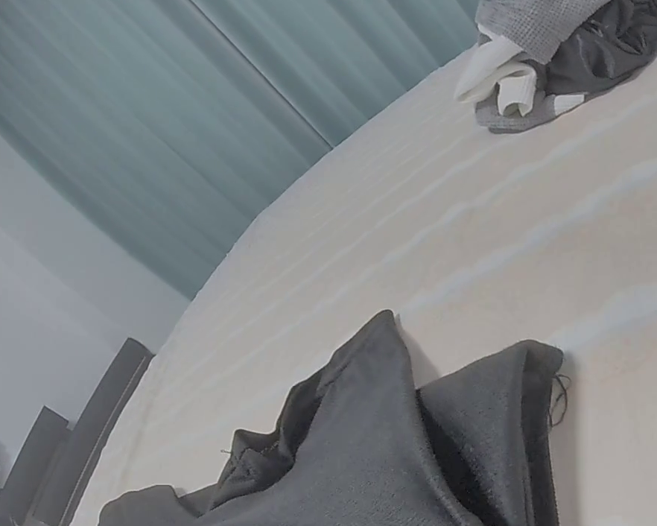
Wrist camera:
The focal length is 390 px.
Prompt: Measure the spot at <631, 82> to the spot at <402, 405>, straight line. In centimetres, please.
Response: around 28.7 cm

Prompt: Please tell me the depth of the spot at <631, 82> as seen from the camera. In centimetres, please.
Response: around 22.2 cm

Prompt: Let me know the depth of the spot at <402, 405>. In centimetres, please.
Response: around 14.2 cm

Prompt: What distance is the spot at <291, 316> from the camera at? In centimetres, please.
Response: around 39.8 cm

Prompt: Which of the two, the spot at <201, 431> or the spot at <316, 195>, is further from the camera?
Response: the spot at <316, 195>

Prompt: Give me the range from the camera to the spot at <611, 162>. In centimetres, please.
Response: around 17.4 cm

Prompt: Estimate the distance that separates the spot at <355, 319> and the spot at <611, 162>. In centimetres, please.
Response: around 19.5 cm

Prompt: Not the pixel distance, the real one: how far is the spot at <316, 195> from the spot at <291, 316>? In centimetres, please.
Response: around 52.7 cm

